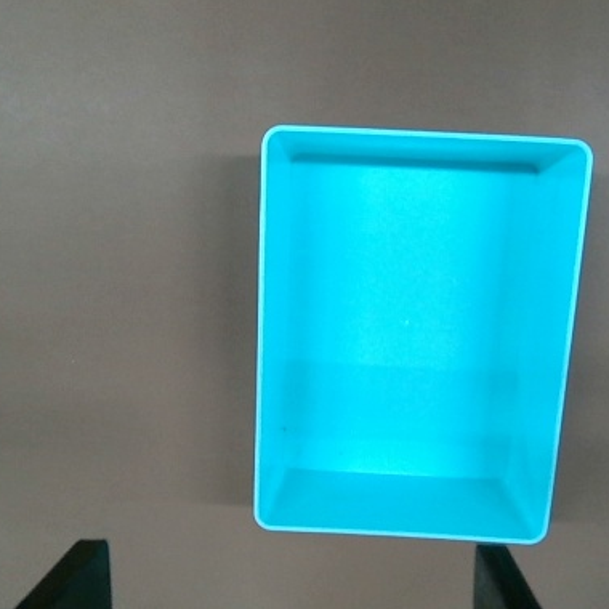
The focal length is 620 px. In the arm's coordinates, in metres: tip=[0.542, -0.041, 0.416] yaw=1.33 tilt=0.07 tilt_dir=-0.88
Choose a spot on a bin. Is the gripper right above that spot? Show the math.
Bin: pixel (560, 345)
Going straight down, the gripper lands at: (340, 319)
Gap right in the picture ≈ 0.170 m
Gap up in the picture ≈ -0.009 m
Picture right, in the arm's axes = (cos(yaw), sin(yaw)) = (cos(1.33), sin(1.33)) = (0.238, 0.971)
Picture up, in the arm's axes = (-sin(yaw), cos(yaw)) = (-0.971, 0.238)
Move = gap right × picture right + gap up × picture up = 0.170 × (0.238, 0.971) + (-0.009) × (-0.971, 0.238) = (0.049, 0.163) m
New position = tip + move = (0.542, -0.041) + (0.049, 0.163) = (0.591, 0.122) m
Length of the move = √(0.049² + 0.163²) = 0.170 m
Lined up (within 0.02 m)? 0.170 ≥ 0.02, so no
